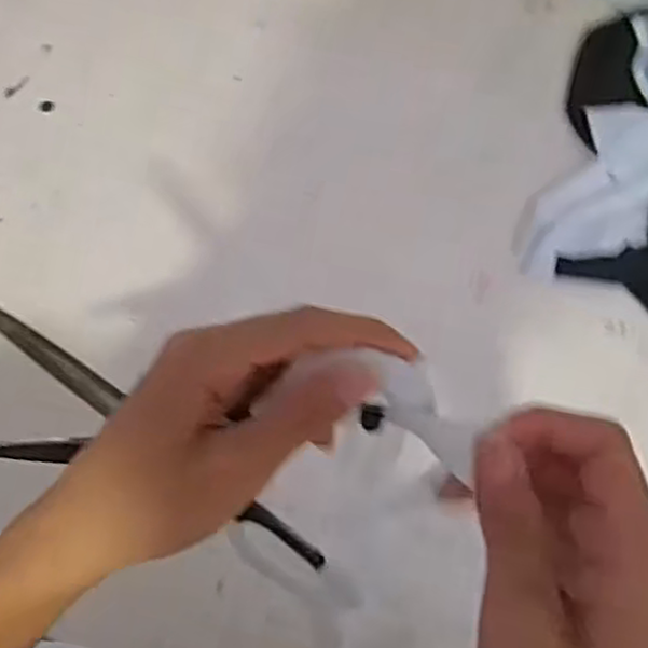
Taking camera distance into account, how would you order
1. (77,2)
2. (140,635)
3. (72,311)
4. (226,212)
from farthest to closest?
1. (77,2)
2. (226,212)
3. (72,311)
4. (140,635)

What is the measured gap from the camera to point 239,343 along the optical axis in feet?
0.900

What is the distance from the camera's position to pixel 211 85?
0.751m

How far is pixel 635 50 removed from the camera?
818mm

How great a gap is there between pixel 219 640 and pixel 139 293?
0.282 meters

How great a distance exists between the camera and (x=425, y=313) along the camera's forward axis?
0.664 m

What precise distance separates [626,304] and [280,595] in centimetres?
38.9

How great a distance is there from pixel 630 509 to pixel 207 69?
0.628 metres

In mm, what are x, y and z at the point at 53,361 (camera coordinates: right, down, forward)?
(-118, 16, 319)

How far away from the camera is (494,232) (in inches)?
28.44

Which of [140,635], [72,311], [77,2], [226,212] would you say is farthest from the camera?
[77,2]

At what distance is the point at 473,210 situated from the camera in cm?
72.9

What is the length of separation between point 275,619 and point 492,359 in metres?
0.269

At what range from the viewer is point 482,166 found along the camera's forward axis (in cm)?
74.2

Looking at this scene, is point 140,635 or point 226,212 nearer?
point 140,635

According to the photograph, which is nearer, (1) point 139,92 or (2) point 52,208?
(2) point 52,208

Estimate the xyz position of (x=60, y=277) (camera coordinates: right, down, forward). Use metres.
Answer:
(-0.231, -0.041, 0.637)

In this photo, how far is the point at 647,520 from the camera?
0.871 feet

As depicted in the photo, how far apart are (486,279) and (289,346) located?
17.60 inches

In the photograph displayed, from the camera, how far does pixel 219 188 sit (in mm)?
704

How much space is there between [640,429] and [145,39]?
58.9 cm

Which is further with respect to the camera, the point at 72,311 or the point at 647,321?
the point at 647,321

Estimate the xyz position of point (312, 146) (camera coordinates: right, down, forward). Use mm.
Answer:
(-15, -174, 738)
